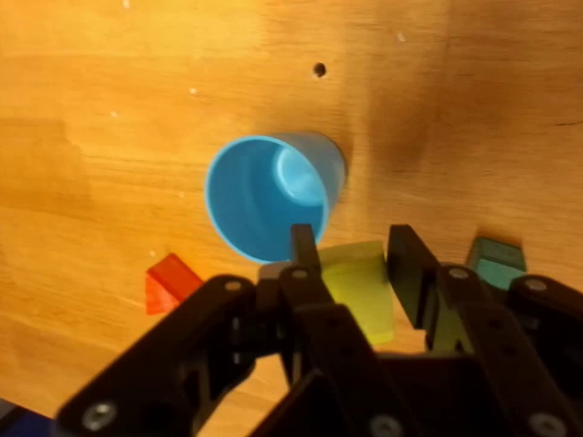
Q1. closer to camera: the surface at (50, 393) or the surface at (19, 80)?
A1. surface at (19, 80)

